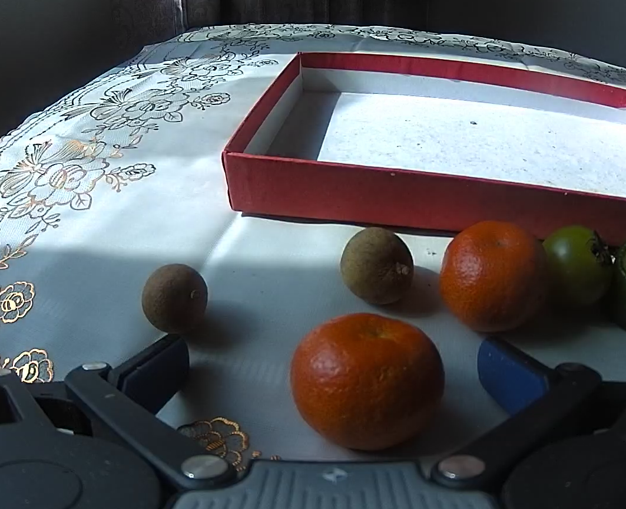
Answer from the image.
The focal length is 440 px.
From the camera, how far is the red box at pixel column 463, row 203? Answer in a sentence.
It's 194 millimetres away.
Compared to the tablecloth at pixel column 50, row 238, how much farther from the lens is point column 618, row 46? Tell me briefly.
By about 733 millimetres.
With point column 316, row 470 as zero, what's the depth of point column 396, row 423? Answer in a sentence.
Point column 396, row 423 is 50 millimetres farther back.
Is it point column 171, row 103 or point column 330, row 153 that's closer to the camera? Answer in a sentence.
Point column 330, row 153 is closer to the camera.
